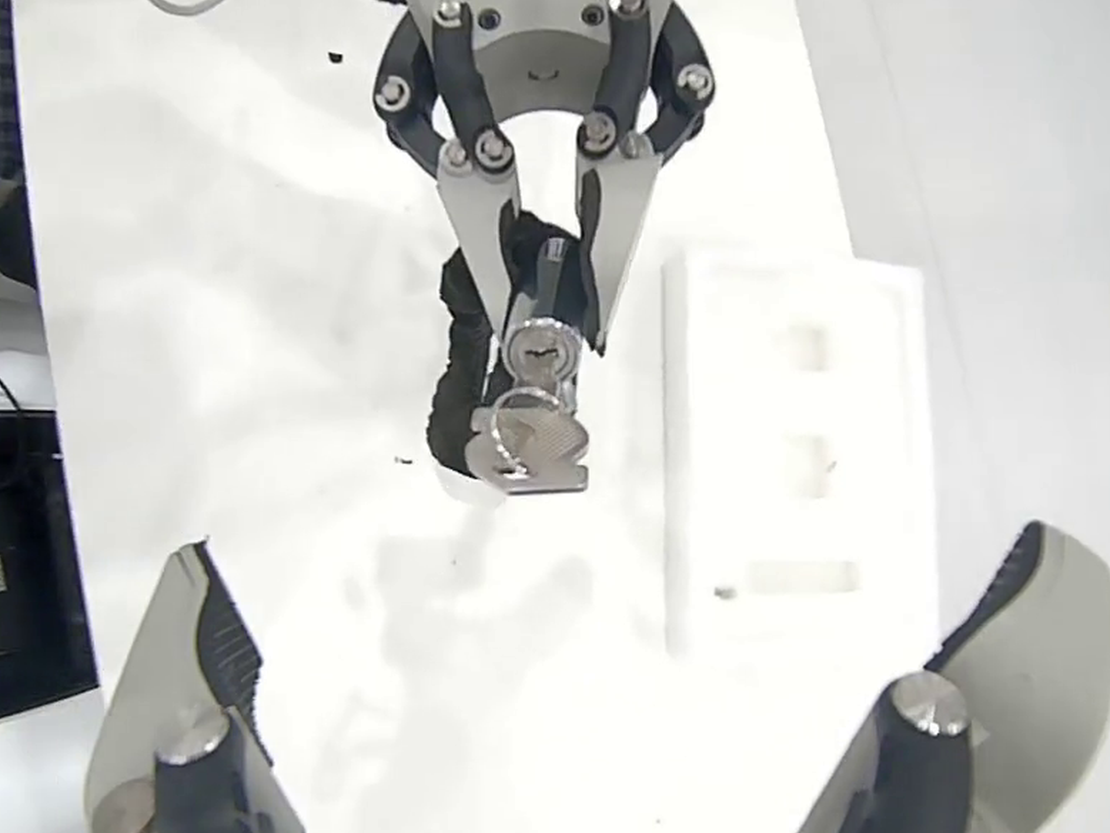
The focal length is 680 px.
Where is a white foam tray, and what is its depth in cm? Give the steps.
Pixel: (791, 440)
Edge pixels: (799, 257), (799, 653)
Size in pixels = 653 - 257 = 396 px
Actual size: about 29.6 cm
Distance from the camera = focal length * actual size / size in pixels = 680 * 29.6 / 396 = 50.8 cm
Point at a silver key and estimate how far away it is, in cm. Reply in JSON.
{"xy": [527, 454], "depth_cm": 17.9}
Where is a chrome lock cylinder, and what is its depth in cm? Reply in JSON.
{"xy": [542, 348], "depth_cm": 16.6}
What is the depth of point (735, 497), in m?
0.49
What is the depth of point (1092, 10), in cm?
145.8
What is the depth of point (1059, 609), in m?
0.08
